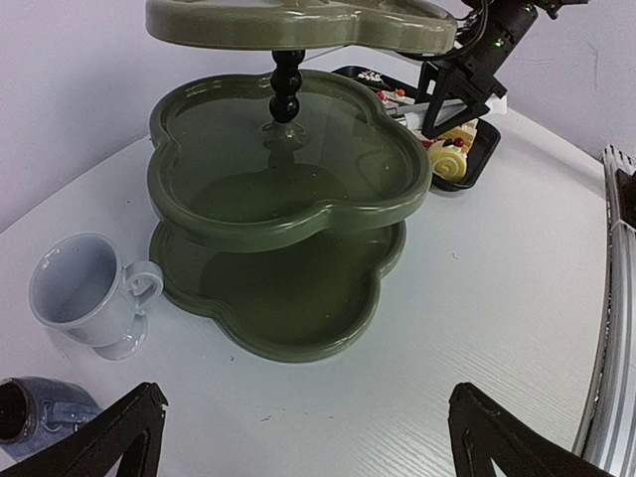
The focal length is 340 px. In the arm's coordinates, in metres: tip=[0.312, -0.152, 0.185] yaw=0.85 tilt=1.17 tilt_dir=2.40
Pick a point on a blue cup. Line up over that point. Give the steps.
Blue cup: pixel (40, 411)
Spot straight below the gripper: (297, 453)
Gap right in the picture ≈ -0.181 m
Gap up in the picture ≈ -0.009 m, after correcting for the viewing angle (in raw pixels, the point is above the landing spot)
Picture right, in the arm's axes = (cos(yaw), sin(yaw)) = (cos(0.85), sin(0.85)) = (0.660, 0.751)
Picture up, in the arm's axes = (-sin(yaw), cos(yaw)) = (-0.751, 0.660)
Move = gap right × picture right + gap up × picture up = -0.181 × (0.660, 0.751) + (-0.009) × (-0.751, 0.660) = (-0.113, -0.142) m
New position = tip + move = (0.312, -0.152) + (-0.113, -0.142) = (0.199, -0.294) m
Distance to move = √((-0.113)² + (-0.142)²) = 0.181 m
Lined up before the move (within 0.02 m)? 0.181 ≥ 0.02, so no
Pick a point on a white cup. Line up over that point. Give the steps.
White cup: pixel (84, 292)
Spot straight below the gripper: (297, 453)
Gap right in the picture ≈ -0.197 m
Gap up in the picture ≈ 0.109 m
Picture right, in the arm's axes = (cos(yaw), sin(yaw)) = (cos(0.85), sin(0.85)) = (0.660, 0.751)
Picture up, in the arm's axes = (-sin(yaw), cos(yaw)) = (-0.751, 0.660)
Move = gap right × picture right + gap up × picture up = -0.197 × (0.660, 0.751) + 0.109 × (-0.751, 0.660) = (-0.212, -0.076) m
New position = tip + move = (0.312, -0.152) + (-0.212, -0.076) = (0.100, -0.228) m
Distance to move = √((-0.212)² + (-0.076)²) = 0.225 m
Lined up before the move (within 0.02 m)? 0.225 ≥ 0.02, so no
